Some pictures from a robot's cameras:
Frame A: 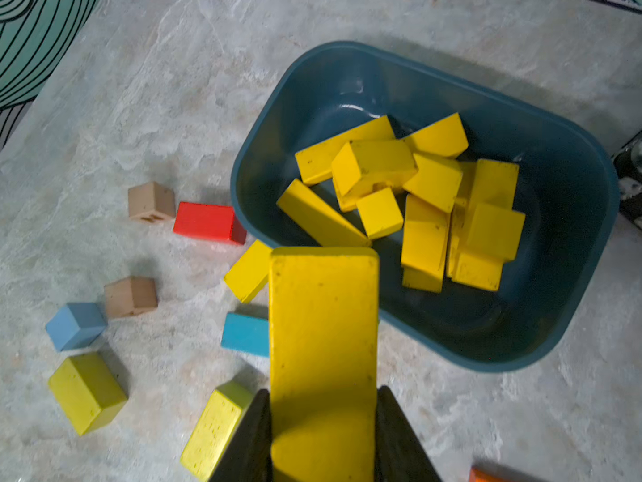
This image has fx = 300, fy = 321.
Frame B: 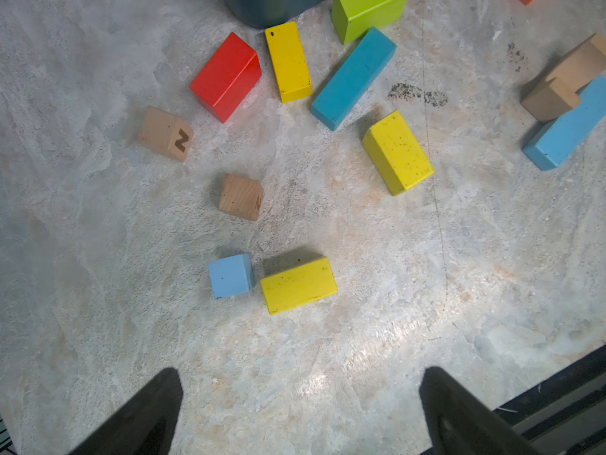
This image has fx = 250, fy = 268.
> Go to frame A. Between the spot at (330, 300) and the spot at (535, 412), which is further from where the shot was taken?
the spot at (535, 412)
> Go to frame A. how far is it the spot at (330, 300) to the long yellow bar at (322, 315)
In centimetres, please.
~0.4 cm
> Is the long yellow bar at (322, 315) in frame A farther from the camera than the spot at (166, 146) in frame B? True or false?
false
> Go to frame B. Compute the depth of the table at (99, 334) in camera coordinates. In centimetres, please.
~23.1 cm
